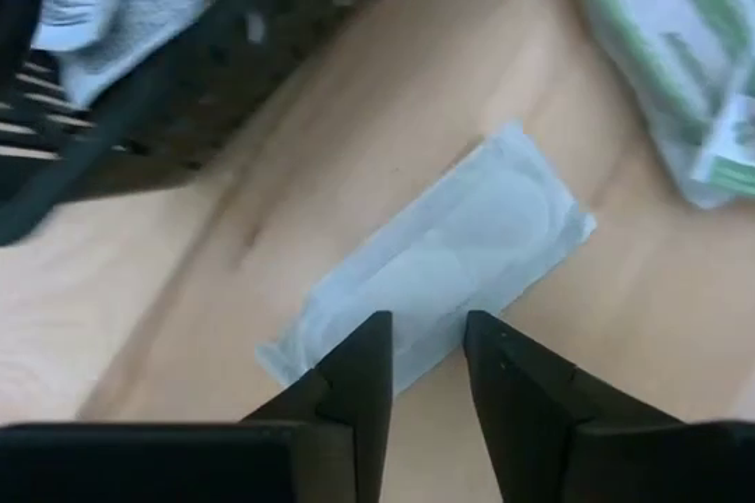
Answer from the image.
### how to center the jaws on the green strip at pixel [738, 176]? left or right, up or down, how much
right 6.3 centimetres, up 3.9 centimetres

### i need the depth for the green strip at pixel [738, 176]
9.5 centimetres

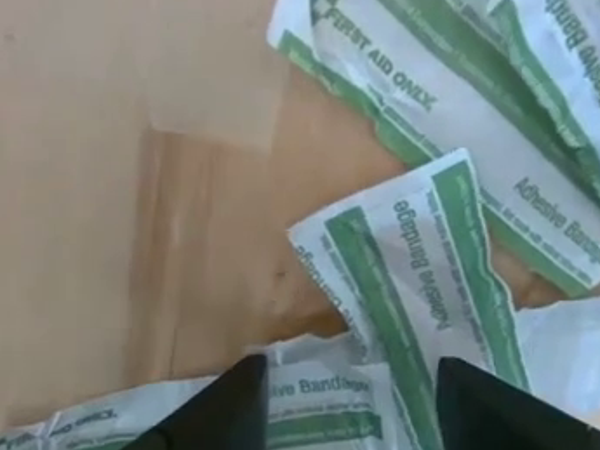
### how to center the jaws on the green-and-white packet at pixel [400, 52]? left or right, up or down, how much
right 0.6 centimetres, up 5.9 centimetres

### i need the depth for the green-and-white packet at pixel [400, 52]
9.3 centimetres

